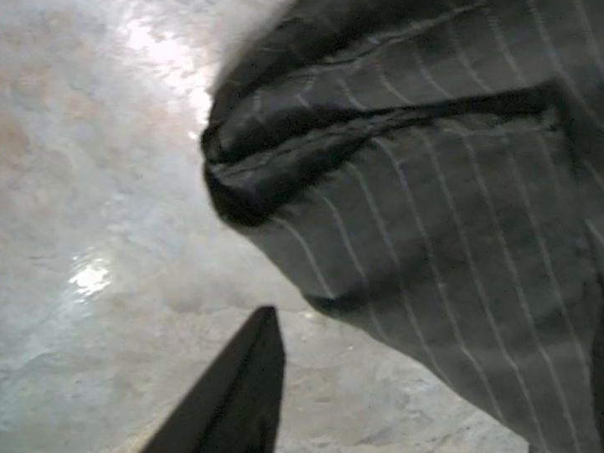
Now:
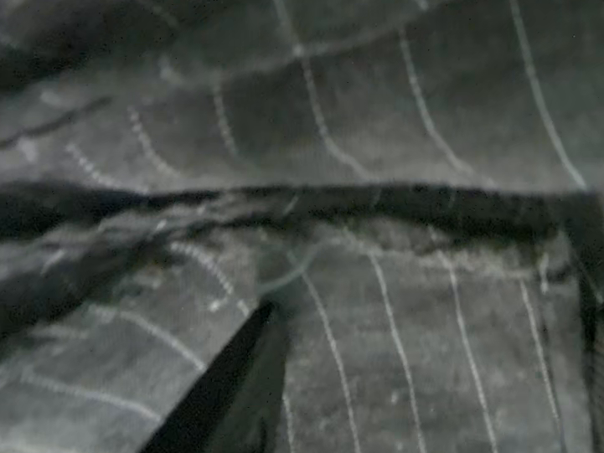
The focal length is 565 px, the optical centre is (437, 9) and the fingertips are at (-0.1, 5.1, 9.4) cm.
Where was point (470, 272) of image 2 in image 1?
[513, 134]
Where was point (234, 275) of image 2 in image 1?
[399, 154]
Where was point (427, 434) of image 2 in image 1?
[503, 230]
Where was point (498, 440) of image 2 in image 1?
[538, 225]
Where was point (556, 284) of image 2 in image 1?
[553, 132]
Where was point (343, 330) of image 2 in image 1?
[453, 184]
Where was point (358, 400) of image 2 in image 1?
[464, 223]
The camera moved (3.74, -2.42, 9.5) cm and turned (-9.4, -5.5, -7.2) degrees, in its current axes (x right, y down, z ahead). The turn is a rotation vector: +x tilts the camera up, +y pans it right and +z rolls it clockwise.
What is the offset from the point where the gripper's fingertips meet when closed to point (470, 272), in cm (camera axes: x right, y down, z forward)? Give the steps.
Same point in image 1: (513, 134)
Lens distortion: small
Without the rotation = (513, 134) rotated by (9.4, 5.5, 7.2) degrees = (556, 53)
Parallax in y = 53 - 272 = -219 px
Pixels from centre = 53 - 9 = 44 px
Depth = (focal length * move down - pixels from centre * move ahead) / parallax = (565 * (-2.42) - 44 * 9.5) / (-219) = (-1367.3 - 418) / (-219) = -1785.3 / (-219) = 8.2 cm
Right of the camera ~ 0.5 cm
Down from the camera ~ 3.6 cm
From the fingertips = (right, down, depth) - fingertips = (0.5, 3.6, 8.2) - (-0.1, 5.1, 9.4) = (0.6, -1.5, -1.2) cm
Between the fingers? no
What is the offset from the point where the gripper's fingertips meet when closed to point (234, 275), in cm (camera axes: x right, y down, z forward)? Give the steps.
Same point in image 1: (399, 154)
Lens distortion: small
Without the rotation = (399, 154) rotated by (9.4, 5.5, 7.2) degrees = (442, 56)
Parallax in y = 56 - 275 = -219 px
Pixels from centre = 56 - 9 = 47 px
Depth = (focal length * move down - pixels from centre * move ahead) / parallax = (565 * (-2.42) - 47 * 9.5) / (-219) = (-1367.3 - 446.5) / (-219) = -1813.8 / (-219) = 8.3 cm
Right of the camera ~ -3.0 cm
Down from the camera ~ 3.7 cm
From the fingertips = (right, down, depth) - fingertips = (-3.0, 3.7, 8.3) - (-0.1, 5.1, 9.4) = (-2.9, -1.4, -1.1) cm
Between the fingers? maybe
